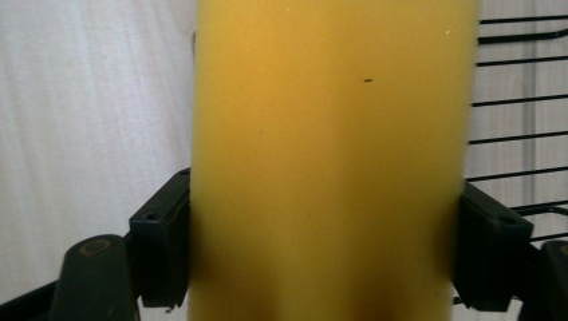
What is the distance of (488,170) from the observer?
17.5 cm

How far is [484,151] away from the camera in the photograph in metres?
0.173

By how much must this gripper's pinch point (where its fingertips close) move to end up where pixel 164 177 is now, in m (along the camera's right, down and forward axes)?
(-0.072, 0.000, 0.041)

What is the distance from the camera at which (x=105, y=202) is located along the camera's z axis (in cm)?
15.1

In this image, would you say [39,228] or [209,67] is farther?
[39,228]

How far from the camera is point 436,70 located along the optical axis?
6.7cm

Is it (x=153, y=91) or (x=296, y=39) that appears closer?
(x=296, y=39)

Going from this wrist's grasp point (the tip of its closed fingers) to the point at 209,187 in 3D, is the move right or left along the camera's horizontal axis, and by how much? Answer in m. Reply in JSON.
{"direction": "left", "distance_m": 0.027}

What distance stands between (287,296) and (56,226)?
0.145 metres

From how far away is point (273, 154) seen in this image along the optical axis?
0.066 metres

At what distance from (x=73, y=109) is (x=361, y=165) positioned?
0.148m

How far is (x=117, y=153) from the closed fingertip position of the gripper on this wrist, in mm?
102

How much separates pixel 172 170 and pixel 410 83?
0.126 meters

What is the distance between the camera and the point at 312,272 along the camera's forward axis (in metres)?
0.067

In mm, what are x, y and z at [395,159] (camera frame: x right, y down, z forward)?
(26, 0, 66)

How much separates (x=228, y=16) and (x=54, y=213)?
0.147 meters

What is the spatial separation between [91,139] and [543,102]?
0.840 ft

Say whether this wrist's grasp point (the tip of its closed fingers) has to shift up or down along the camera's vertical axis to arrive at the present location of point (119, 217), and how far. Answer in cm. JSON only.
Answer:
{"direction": "down", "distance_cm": 2.1}

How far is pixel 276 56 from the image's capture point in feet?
0.212

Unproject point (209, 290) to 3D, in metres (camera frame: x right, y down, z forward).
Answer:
(-0.019, 0.034, 0.075)

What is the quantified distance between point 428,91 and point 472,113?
0.129 m

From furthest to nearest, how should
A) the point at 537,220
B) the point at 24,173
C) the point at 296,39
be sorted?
1. the point at 537,220
2. the point at 24,173
3. the point at 296,39

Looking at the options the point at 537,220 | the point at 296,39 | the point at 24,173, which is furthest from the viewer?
the point at 537,220

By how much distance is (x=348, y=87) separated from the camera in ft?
0.213

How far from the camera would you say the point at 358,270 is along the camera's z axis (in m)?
0.067

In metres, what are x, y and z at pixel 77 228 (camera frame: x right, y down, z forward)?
(-0.108, 0.035, 0.151)

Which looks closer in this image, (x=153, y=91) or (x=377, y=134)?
(x=377, y=134)
